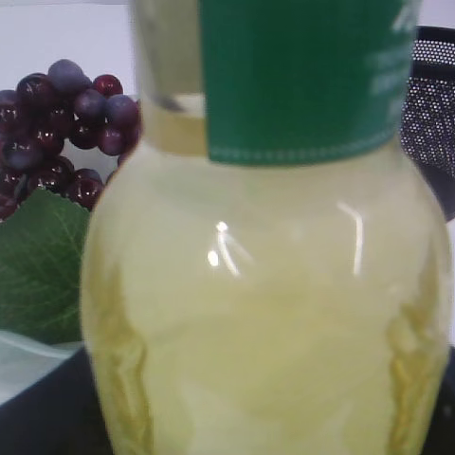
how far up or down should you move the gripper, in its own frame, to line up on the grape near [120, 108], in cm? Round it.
Up 3 centimeters
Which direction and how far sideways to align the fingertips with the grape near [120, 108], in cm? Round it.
Left 8 centimeters
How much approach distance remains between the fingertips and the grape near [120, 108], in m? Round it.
About 0.16 meters
